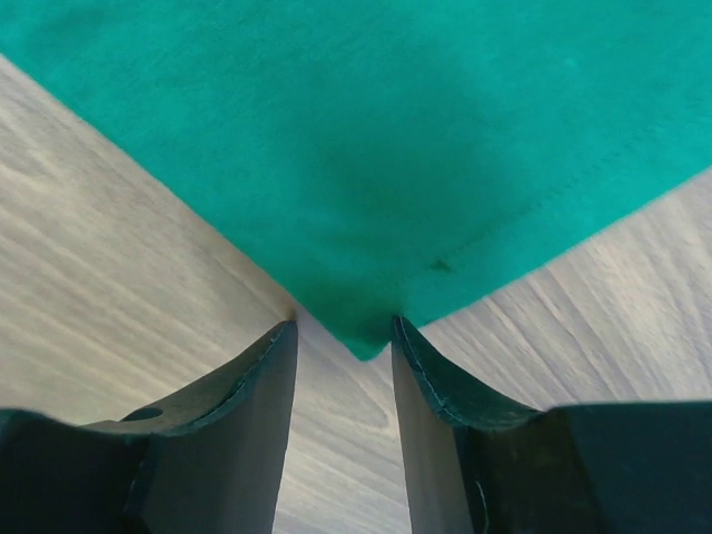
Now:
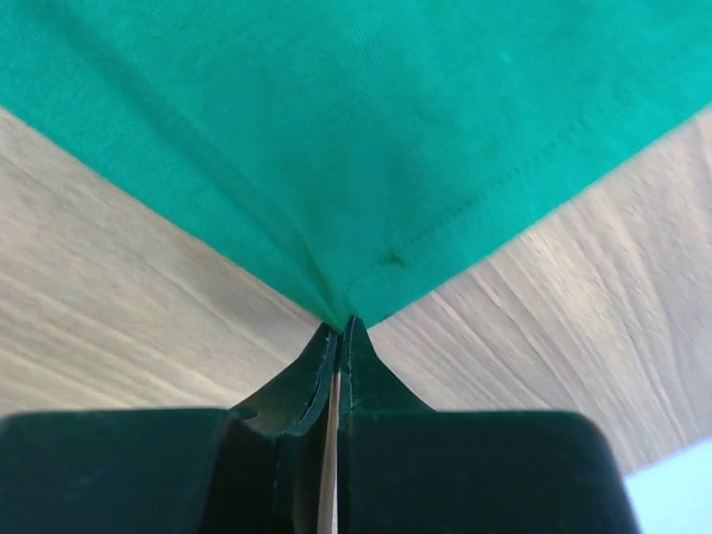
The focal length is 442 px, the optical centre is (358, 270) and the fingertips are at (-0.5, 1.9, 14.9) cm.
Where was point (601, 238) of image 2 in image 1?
[674, 254]
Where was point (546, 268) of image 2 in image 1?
[612, 283]
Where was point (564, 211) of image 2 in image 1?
[635, 223]
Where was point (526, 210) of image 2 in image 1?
[583, 221]
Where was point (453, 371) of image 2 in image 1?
[505, 384]
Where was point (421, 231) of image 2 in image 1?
[470, 238]
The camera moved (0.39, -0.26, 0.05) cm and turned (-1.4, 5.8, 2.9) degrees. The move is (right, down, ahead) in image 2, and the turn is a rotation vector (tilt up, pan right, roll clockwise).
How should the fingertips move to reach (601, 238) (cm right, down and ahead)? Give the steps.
Same point in image 1: (674, 254)
Lens distortion: small
Without the rotation = (674, 254) rotated by (1.4, -5.8, -2.9) degrees = (610, 231)
Parallax in x = 610 − 601 = 9 px, too small to triangulate
Estimated depth ≈ 15.2 cm
Right of the camera = (x − centre x) × depth ÷ focal length = (601 − 358) × 15.2 ÷ 442 = 8.4 cm
Down from the camera = (y − centre y) × depth ÷ focal length = (238 − 270) × 15.2 ÷ 442 = -1.1 cm
Offset = (right, down, depth) − fingertips = (8.4, -1.1, 15.2) − (-0.5, 1.9, 14.9) = (8.9, -3.0, 0.3) cm
Would the fingertips close on that exact spot? no
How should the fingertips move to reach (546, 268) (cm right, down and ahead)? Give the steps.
Same point in image 1: (612, 283)
Lens distortion: small
Without the rotation = (612, 283) rotated by (1.4, -5.8, -2.9) degrees = (556, 261)
Parallax in x = 556 − 546 = 10 px
Pixels from centre = 556 − 358 = 198 px
Depth = (focal length × move right − pixels from centre × move ahead) ÷ parallax = (442 × 0.39 − 198 × 0.05) ÷ 10 = (172.38 − 9.9) ÷ 10 = 162.48 ÷ 10 = 16.2 cm
Right of the camera = (x − centre x) × depth ÷ focal length = (546 − 358) × 16.2 ÷ 442 = 6.9 cm
Down from the camera = (y − centre y) × depth ÷ focal length = (268 − 270) × 16.2 ÷ 442 = -0.1 cm
Offset = (right, down, depth) − fingertips = (6.9, -0.1, 16.2) − (-0.5, 1.9, 14.9) = (7.4, -2.0, 1.3) cm
Would the fingertips close on that exact spot? no
